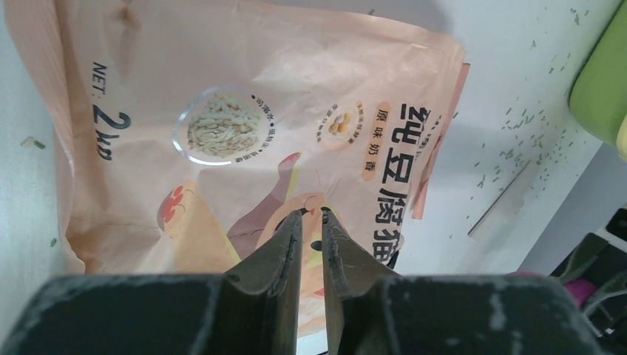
The depth at the point at (193, 205) is 0.171 meters.
The depth at the point at (411, 261) is 0.427 meters.
The depth at the point at (401, 58) is 0.201 meters.
